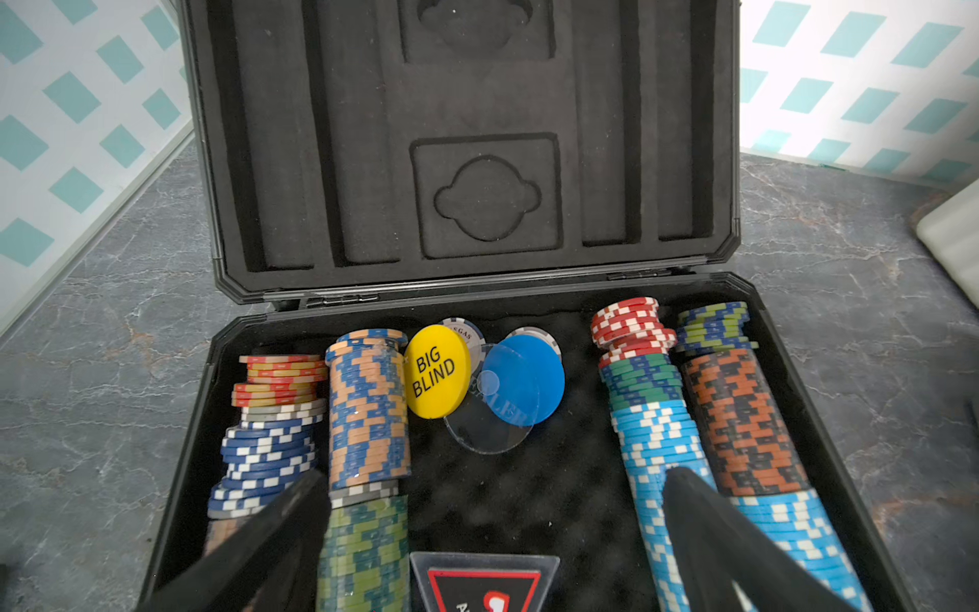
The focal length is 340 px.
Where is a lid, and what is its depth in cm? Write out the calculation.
Location: (430, 143)
Endpoints: (200, 150), (736, 149)
Apparent span = √((736 - 200)² + (150 - 149)²) = 536 px
True span ≈ 33.0 cm
Distance from the camera = focal length × true span / apparent span = 340 × 33.0 / 536 = 20.9 cm
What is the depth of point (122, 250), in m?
0.275
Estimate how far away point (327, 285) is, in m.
0.208
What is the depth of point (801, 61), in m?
0.316
